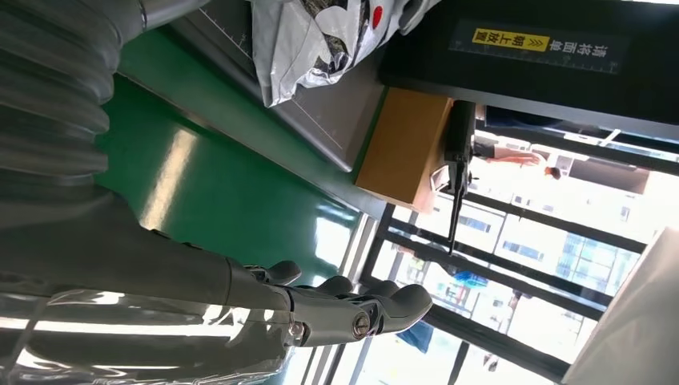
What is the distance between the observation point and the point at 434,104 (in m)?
0.60

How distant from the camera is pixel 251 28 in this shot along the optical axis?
279mm

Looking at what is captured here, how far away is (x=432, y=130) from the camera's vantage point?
1.954 ft
